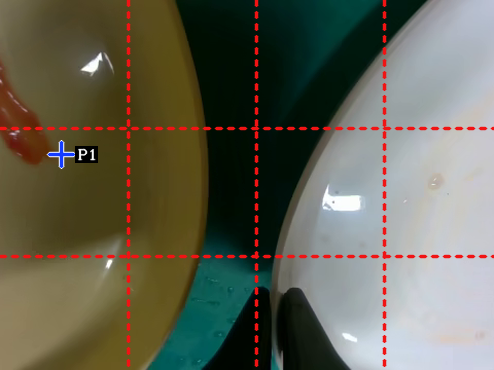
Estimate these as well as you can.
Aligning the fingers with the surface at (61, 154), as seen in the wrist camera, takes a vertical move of 0.044 metres up.
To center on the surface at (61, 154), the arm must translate left.
